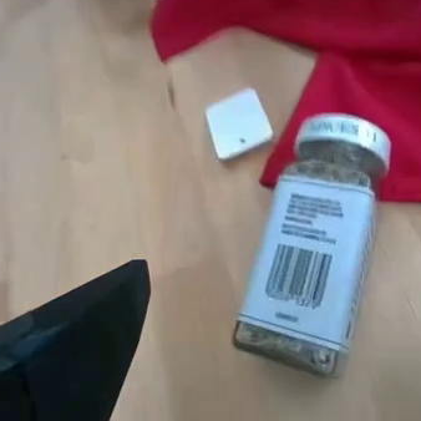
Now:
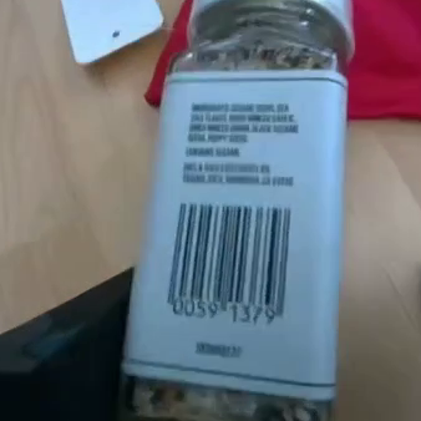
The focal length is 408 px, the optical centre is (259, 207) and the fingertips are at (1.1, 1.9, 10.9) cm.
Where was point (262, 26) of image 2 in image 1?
[333, 156]
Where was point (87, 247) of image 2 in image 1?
[219, 273]
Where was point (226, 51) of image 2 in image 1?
[312, 167]
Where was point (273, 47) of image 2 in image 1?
[338, 169]
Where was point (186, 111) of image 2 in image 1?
[287, 196]
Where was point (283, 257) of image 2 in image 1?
[325, 278]
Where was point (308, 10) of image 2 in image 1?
[360, 151]
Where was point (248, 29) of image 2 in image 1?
[326, 156]
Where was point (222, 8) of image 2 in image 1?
[314, 142]
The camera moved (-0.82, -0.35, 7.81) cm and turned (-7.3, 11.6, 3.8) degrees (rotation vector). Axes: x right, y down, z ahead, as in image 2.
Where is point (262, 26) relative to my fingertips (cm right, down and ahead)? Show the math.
Same point in image 1: (333, 156)
Lens distortion: small
Corrected for the turn = (333, 156) rotated by (7.3, -11.6, -3.8) degrees = (245, 101)
Parallax in y = 101 - 26 = 75 px
Pixels from centre = 101 - 207 = -106 px
Depth = (focal length × move down - pixels from centre × move ahead) / parallax = (408 × (-0.35) - (-106) × 7.81) / 75 = (-142.8 - (-827.86)) / 75 = 685.06 / 75 = 9.1 cm
Right of the camera = (x - centre x) × depth / focal length = (262 - 259) × 9.1 / 408 = 0.1 cm
Down from the camera = (y - centre y) × depth / focal length = (26 - 207) × 9.1 / 408 = -4.0 cm
From the fingertips = (right, down, depth) - fingertips = (0.1, -4.0, 9.1) - (1.1, 1.9, 10.9) = (-1.0, -5.9, -1.8) cm
Between the fingers? no
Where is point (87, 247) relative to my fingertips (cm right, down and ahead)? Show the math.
Same point in image 1: (219, 273)
Lens distortion: small
Corrected for the turn = (219, 273) rotated by (7.3, -11.6, -3.8) degrees = (137, 227)
Parallax in x = 137 - 87 = 50 px
Pixels from centre = 137 - 259 = -122 px
Depth = (focal length × move right - pixels from centre × move ahead) / parallax = (408 × (-0.82) - (-122) × 7.81) / 50 = (-334.56 - (-952.82)) / 50 = 618.26 / 50 = 12.4 cm
Right of the camera = (x - centre x) × depth / focal length = (87 - 259) × 12.4 / 408 = -5.2 cm
Down from the camera = (y - centre y) × depth / focal length = (247 - 207) × 12.4 / 408 = 1.2 cm
From the fingertips = (right, down, depth) - fingertips = (-5.2, 1.2, 12.4) - (1.1, 1.9, 10.9) = (-6.3, -0.7, 1.5) cm
Between the fingers? no
